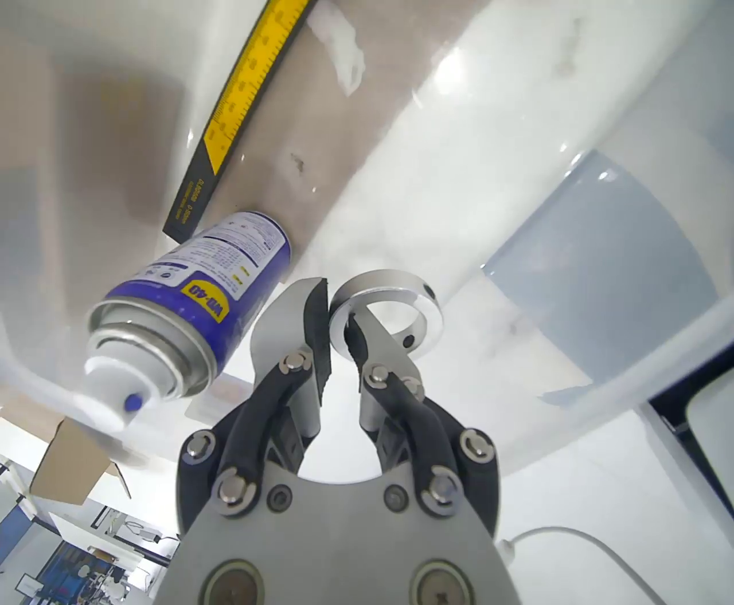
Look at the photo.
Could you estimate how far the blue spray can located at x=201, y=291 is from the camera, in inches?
3.6 inches
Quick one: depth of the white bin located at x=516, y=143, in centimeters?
12.3 centimeters
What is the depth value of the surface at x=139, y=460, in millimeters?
351 millimeters
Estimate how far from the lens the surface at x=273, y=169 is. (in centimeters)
14.0 centimeters
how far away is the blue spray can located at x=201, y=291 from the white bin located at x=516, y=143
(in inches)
5.9 inches
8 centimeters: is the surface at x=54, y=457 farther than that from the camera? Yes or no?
Yes
